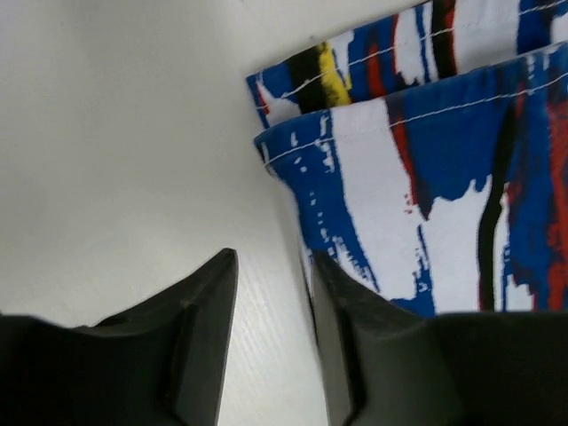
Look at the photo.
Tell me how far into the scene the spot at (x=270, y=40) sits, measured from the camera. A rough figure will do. Roughly 17 centimeters.
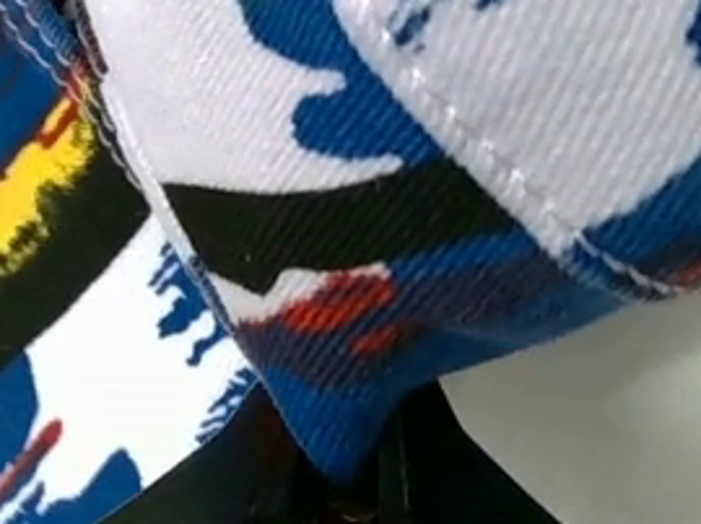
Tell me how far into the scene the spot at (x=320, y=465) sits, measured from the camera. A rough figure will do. Roughly 10 centimeters.
